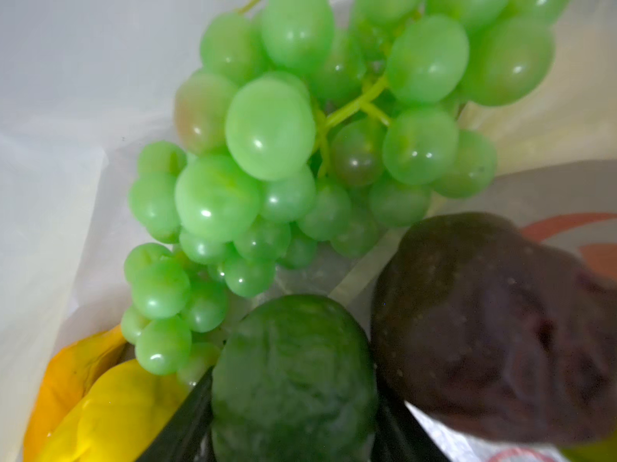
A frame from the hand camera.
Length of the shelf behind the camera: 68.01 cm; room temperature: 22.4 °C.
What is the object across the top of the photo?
It is a bunch of green grapes, which may be artificial.
Find the distance between pixel (420, 31) and the camera. In mm, please.
Approximately 61 millimetres.
is pixel (348, 266) further away than 70 millimetres from cam
Yes.
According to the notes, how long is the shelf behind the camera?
68.01 cm
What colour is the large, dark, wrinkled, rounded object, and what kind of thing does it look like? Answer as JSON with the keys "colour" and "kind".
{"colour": "dark maroon", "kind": "fruit"}
depth check: pixel (128, 140) vs the dark maroon plastic fruit @ (494, 320), which is farther
Pixel (128, 140).
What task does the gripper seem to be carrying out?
It seems to be picking up or placing one of several fruit-like items.
Guess how far pixel (207, 133) is from the lens. In mm, please.
Approximately 57 millimetres.
